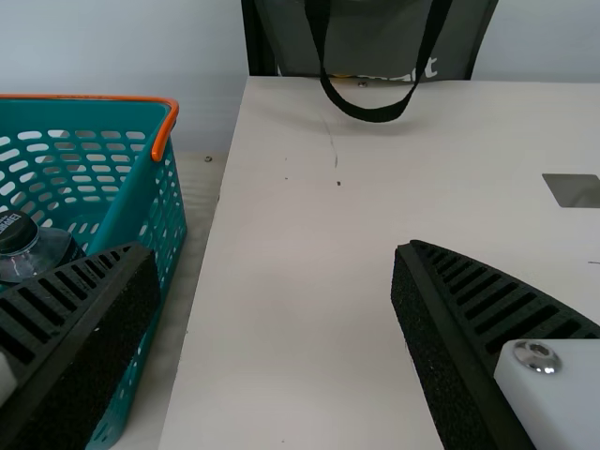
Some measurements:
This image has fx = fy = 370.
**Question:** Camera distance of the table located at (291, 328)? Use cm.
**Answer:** 29.5cm

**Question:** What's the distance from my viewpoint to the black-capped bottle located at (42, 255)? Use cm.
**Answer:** 35.1cm

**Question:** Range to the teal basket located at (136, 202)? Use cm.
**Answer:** 32.8cm

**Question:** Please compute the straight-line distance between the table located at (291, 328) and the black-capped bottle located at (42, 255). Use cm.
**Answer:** 25.4cm

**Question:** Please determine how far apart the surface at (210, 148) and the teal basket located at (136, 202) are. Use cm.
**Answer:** 56.7cm

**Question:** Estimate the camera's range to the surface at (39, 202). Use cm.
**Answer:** 50.6cm

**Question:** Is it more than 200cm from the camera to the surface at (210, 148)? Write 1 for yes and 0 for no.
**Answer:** 0

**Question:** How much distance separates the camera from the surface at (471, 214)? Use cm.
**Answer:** 37.3cm

